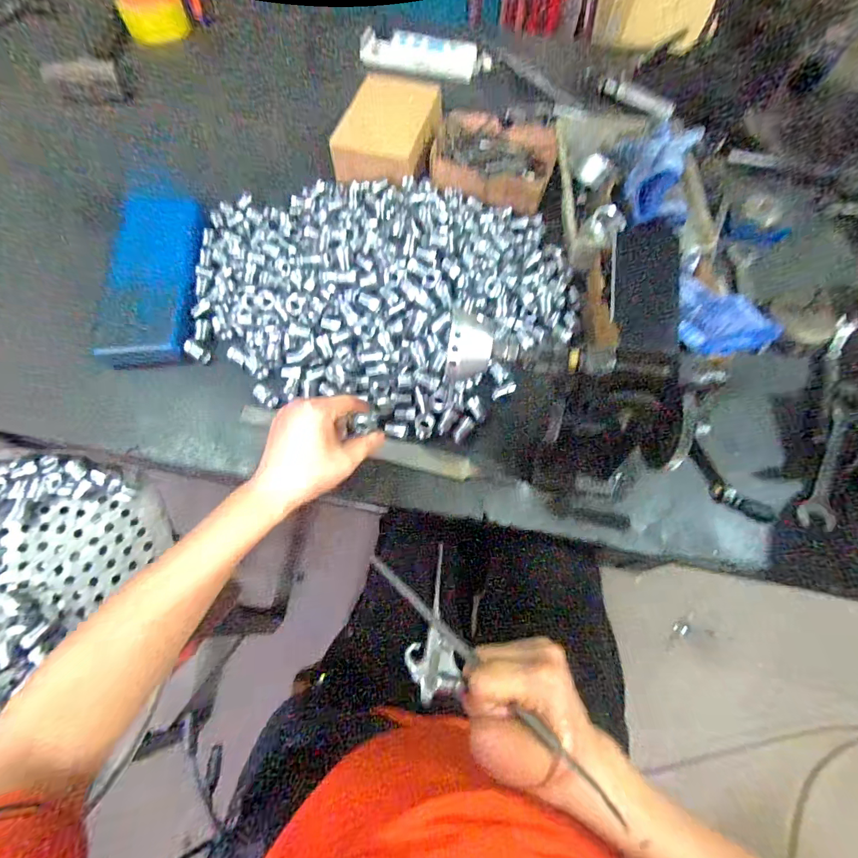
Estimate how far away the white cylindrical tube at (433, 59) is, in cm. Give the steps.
Endpoints: (360, 44), (492, 67)
Actual size ≈ 24.3 cm
Size in pixels = √((492 − 360)² + (67 − 44)²) = 134 px
Focal length ≈ 420 px
Depth = focal length × actual size / size in pixels = 420 × 24.3 / 134 = 76.2 cm
